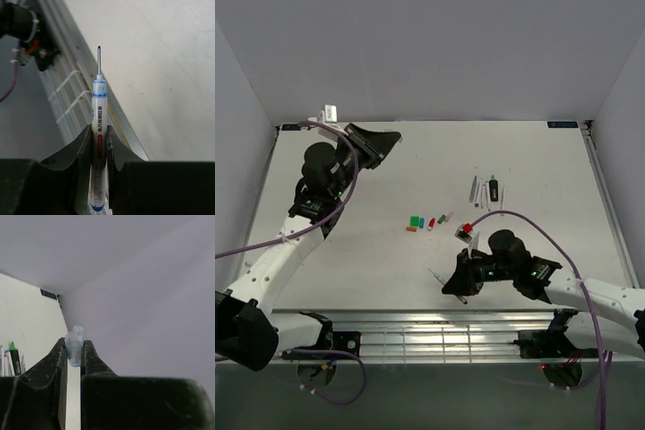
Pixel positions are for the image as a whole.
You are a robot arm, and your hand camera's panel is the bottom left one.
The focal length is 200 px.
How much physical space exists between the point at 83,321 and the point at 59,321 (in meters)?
0.120

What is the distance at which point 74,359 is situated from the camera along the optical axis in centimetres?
12.2

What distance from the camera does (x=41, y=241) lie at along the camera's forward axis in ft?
1.945

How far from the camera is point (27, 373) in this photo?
0.262 ft

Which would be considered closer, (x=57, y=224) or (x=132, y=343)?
(x=57, y=224)

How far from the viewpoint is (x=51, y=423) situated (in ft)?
0.209

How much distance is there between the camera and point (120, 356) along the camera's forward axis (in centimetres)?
84.3

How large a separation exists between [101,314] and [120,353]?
192 millimetres

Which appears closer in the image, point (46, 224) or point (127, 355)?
point (46, 224)

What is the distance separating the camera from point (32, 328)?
2.197ft

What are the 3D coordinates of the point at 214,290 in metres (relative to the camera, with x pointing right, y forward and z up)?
(0.368, 0.733, 0.110)

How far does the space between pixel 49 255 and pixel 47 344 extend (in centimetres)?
31.7

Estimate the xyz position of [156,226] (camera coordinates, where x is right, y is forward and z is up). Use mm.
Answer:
(174, 735, 344)

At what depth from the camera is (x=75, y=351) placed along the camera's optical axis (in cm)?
12.2

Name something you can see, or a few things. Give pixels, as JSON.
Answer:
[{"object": "small pale-blue clear cap", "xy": [74, 344]}]

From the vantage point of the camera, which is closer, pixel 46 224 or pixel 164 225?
pixel 46 224

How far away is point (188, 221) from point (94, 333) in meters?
0.574

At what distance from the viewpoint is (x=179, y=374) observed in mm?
754
